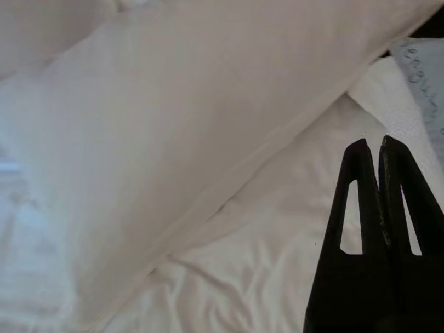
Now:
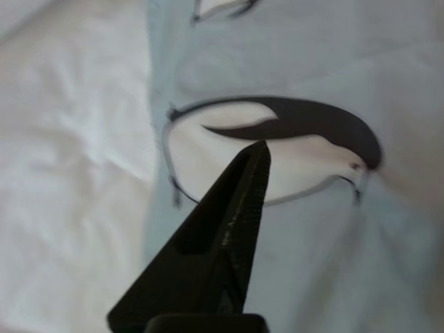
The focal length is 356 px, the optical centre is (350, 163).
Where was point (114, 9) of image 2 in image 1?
[347, 121]
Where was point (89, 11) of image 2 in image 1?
[330, 124]
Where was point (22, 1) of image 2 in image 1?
[302, 122]
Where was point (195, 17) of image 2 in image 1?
out of view
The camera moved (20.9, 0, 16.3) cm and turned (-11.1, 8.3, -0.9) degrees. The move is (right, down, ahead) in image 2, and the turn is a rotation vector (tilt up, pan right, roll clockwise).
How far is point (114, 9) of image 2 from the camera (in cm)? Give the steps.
Same point in image 1: (347, 121)
Lens distortion: small
Without the rotation = (347, 121) rotated by (11.1, -8.3, 0.9) degrees = (295, 47)
Parallax in x = 295 - 114 = 181 px
Pixels from centre = 295 - 350 = -55 px
Depth = (focal length * move right - pixels from centre * move ahead) / parallax = (356 * 20.9 - (-55) * 16.3) / 181 = (7440.4 - (-896.5)) / 181 = 8336.9 / 181 = 46.1 cm
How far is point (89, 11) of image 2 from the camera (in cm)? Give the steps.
Same point in image 1: (330, 124)
Lens distortion: small
Without the rotation = (330, 124) rotated by (11.1, -8.3, 0.9) degrees = (277, 49)
Parallax in x = 277 - 89 = 188 px
Pixels from centre = 277 - 350 = -73 px
Depth = (focal length * move right - pixels from centre * move ahead) / parallax = (356 * 20.9 - (-73) * 16.3) / 188 = (7440.4 - (-1189.9)) / 188 = 8630.3 / 188 = 45.9 cm
